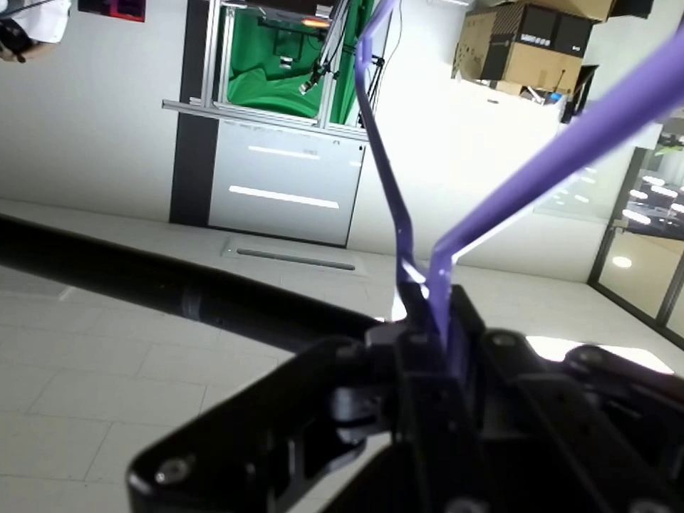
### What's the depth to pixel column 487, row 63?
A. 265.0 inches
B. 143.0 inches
B.

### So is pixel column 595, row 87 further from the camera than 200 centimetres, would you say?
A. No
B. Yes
B.

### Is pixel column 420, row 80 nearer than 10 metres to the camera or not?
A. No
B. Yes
B.

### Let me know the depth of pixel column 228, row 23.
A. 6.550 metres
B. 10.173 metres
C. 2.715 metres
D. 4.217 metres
C.

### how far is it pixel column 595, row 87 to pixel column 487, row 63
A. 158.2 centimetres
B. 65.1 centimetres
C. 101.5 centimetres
C.

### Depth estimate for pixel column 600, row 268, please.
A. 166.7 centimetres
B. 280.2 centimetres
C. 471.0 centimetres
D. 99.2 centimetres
C.

